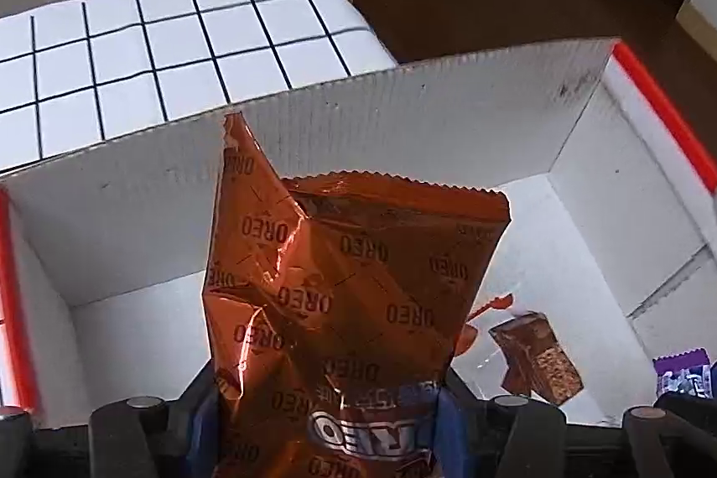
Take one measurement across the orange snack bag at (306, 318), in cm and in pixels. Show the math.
Physical size ≈ 5.4 cm
Endpoints: (204, 305), (455, 338)
Size in pixels = sqrt((455 - 204)^2 + (338 - 305)^2) = 253 px
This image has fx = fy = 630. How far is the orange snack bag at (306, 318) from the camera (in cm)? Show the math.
Depth = focal length * physical size / size in pixels = 630 * 5.4 / 253 = 13.4 cm
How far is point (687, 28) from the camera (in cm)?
162.7
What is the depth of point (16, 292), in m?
0.183
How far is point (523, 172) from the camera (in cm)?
33.7
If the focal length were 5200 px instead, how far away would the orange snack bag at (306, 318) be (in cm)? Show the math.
Depth = focal length * physical size / size in pixels = 5200 * 5.4 / 253 = 111.0 cm
